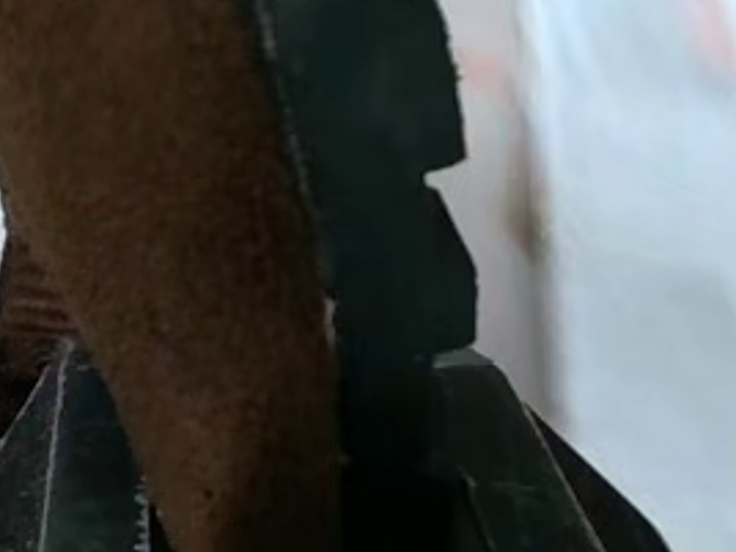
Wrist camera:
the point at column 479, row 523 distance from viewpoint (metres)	0.066
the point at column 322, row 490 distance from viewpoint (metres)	0.061
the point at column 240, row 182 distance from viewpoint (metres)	0.058
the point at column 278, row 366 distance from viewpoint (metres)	0.059
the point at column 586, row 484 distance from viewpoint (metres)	0.073
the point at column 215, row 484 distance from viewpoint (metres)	0.060
